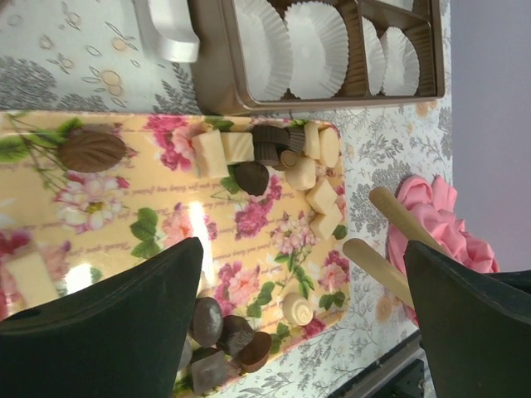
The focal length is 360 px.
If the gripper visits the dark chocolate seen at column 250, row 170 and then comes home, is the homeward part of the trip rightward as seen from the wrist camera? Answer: yes
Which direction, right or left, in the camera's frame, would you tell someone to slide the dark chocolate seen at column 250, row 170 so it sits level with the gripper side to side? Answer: right
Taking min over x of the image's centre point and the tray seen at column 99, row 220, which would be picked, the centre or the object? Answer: the object
